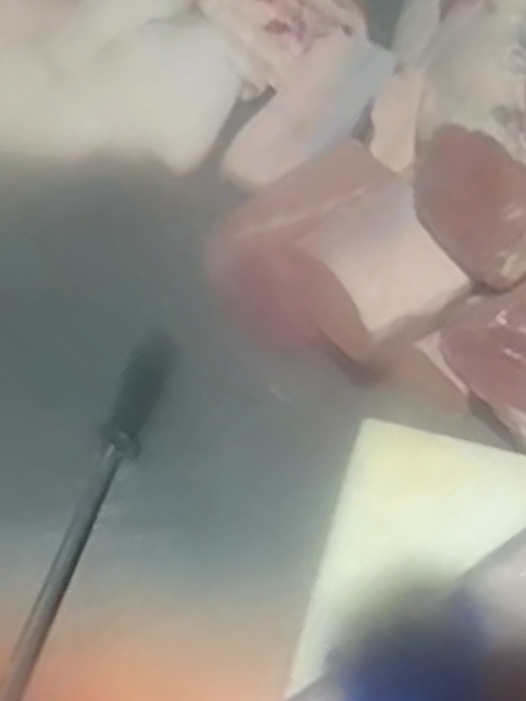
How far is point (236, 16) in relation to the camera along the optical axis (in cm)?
101.5

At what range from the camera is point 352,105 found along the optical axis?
0.906 m

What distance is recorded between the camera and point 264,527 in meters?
0.718

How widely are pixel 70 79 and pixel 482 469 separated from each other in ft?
1.799

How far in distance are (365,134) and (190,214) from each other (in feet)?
0.581

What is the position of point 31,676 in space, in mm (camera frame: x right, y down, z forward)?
(-167, 234, 643)

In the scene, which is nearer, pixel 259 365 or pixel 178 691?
pixel 178 691

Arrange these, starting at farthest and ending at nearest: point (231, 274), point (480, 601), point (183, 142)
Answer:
point (183, 142) > point (231, 274) > point (480, 601)

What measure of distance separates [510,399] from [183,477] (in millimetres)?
266

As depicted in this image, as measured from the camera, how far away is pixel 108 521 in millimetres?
744

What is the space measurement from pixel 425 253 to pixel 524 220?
0.074m

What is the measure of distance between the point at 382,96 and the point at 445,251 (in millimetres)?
242

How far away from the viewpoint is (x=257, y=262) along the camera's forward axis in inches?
30.69

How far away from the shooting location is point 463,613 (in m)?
0.611

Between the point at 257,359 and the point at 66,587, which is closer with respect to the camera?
the point at 66,587

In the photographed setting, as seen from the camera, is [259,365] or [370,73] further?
[370,73]

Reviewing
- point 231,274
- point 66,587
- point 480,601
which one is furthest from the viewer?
point 231,274

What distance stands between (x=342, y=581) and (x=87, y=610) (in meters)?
0.198

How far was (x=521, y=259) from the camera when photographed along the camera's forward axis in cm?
67.6

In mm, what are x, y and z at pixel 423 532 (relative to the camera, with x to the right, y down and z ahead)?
(119, 136, 689)

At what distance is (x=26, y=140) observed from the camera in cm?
95.7

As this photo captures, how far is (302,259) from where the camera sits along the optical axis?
0.718 m

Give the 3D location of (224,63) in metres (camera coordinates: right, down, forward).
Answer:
(-0.039, -0.278, 0.971)
